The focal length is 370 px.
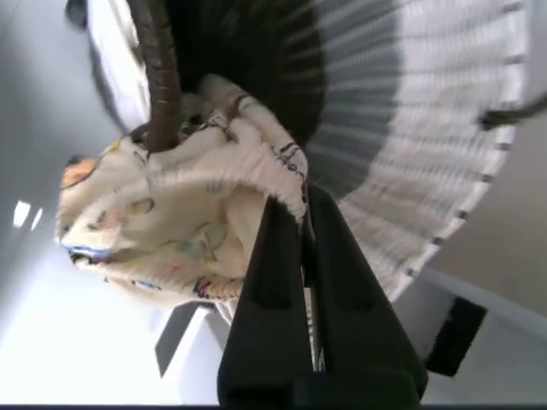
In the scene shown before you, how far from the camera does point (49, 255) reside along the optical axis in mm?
589

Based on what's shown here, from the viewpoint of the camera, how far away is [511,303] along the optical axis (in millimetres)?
802

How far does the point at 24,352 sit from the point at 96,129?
1.342 ft

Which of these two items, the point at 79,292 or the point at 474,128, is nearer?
the point at 474,128

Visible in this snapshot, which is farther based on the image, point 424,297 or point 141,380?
point 424,297

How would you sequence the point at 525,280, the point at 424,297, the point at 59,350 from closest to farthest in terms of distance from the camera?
the point at 59,350, the point at 525,280, the point at 424,297

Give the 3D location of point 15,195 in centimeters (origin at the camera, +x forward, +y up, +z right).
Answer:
(54.6, 1.5, -39.2)

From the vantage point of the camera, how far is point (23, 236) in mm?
565

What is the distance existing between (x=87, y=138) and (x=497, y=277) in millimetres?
882

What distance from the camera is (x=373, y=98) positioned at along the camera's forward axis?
46.4 cm

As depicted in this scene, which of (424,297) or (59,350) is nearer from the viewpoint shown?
(59,350)

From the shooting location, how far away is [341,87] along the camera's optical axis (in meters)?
0.521

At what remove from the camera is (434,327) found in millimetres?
1074

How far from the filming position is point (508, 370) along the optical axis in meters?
0.887

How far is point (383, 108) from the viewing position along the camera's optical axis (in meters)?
0.446

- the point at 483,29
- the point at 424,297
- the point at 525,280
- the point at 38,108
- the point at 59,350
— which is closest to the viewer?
the point at 483,29

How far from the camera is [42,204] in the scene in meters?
0.564

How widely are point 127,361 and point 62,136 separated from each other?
0.431 metres

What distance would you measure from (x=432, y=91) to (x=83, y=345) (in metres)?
0.687

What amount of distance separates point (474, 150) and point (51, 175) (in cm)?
57.0

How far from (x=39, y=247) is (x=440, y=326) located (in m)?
1.034

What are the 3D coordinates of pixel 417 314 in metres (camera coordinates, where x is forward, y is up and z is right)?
(1.046, -0.310, 0.406)

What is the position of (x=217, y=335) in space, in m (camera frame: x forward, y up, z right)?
(0.575, -0.204, -0.089)
